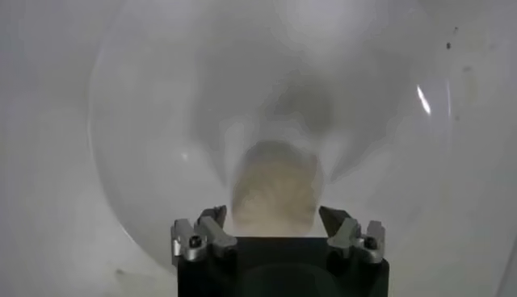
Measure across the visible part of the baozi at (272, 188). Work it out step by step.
Actual span ≈ 8.6 cm
Edges: (233, 188), (321, 188)
Apparent span = 321 − 233 = 88 px
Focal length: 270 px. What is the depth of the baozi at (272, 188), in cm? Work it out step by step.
Distance = focal length × actual span / apparent span = 270 × 8.6 / 88 = 26.4 cm
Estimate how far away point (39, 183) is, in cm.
23.8
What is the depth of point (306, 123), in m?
0.252
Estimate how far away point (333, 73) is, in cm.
24.6
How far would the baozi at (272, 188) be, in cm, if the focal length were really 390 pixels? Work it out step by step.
Distance = focal length × actual span / apparent span = 390 × 8.6 / 88 = 38.1 cm
